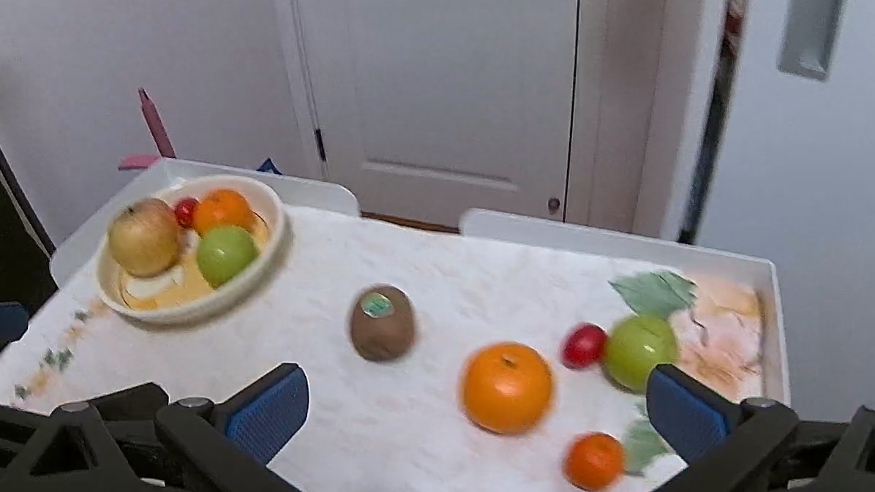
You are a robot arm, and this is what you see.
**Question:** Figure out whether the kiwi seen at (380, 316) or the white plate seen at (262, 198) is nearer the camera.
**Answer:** the kiwi

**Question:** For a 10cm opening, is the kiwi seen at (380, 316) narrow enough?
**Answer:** yes

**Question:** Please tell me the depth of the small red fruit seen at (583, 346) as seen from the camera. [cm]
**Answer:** 37.3cm

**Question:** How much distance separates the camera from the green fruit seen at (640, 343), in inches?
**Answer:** 13.6in

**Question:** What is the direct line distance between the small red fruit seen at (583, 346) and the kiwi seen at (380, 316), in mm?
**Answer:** 145mm

